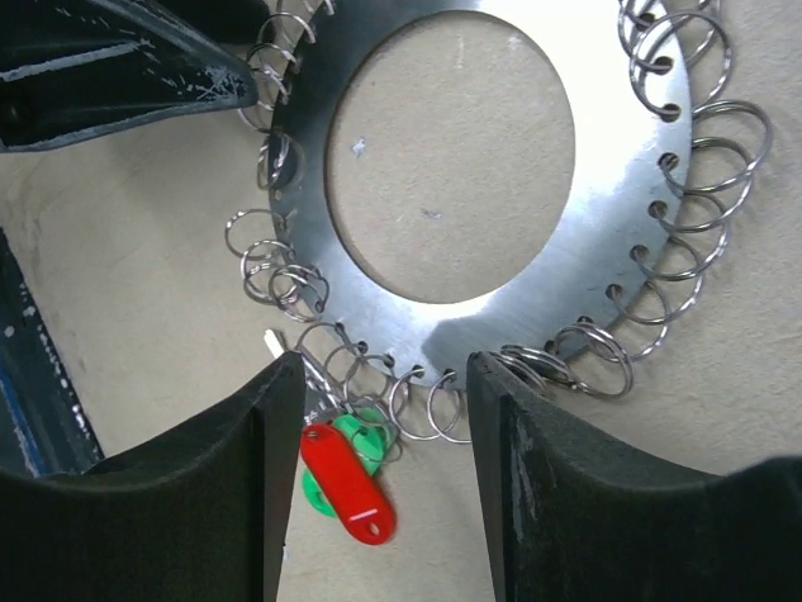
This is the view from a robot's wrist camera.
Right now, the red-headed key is 2.7 in from the gripper tips.
